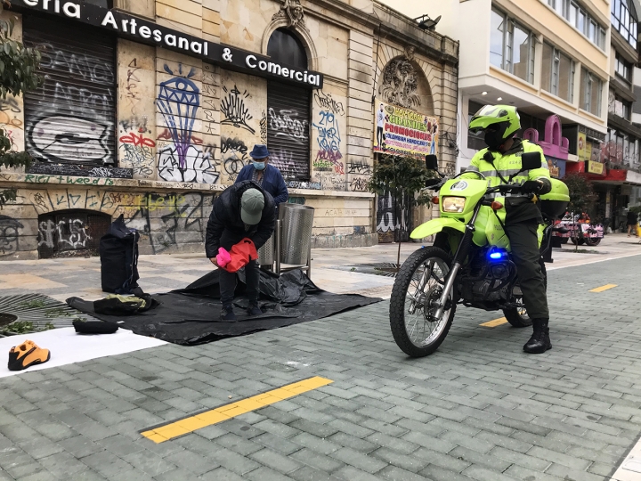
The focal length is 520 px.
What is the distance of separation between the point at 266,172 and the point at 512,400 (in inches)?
194

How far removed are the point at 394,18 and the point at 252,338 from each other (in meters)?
17.0

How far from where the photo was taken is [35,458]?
2.42 metres

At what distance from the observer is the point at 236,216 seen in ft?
16.9

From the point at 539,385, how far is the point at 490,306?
3.35 feet

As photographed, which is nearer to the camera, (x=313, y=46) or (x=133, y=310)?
(x=133, y=310)

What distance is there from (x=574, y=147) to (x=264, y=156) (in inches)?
1126

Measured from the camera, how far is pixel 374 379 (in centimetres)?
364

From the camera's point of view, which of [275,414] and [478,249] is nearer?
[275,414]

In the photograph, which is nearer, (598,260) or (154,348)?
(154,348)

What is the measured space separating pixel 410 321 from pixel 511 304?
3.84 ft

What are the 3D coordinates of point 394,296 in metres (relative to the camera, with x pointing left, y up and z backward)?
(-0.55, -0.41, -3.88)

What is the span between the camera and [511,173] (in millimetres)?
4602

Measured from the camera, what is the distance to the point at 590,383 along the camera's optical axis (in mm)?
3660

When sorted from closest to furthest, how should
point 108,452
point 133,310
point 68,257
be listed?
point 108,452 < point 133,310 < point 68,257

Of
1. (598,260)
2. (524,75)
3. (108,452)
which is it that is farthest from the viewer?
(524,75)

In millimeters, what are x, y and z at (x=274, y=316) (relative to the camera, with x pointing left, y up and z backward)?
(496, -823, -5637)

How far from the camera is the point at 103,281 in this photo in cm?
668

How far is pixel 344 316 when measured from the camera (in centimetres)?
594

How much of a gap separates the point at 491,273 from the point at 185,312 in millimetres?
3226

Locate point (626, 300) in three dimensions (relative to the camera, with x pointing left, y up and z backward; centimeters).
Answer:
(-436, -86, -743)

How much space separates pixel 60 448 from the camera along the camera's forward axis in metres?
2.53

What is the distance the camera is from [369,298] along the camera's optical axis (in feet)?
22.7
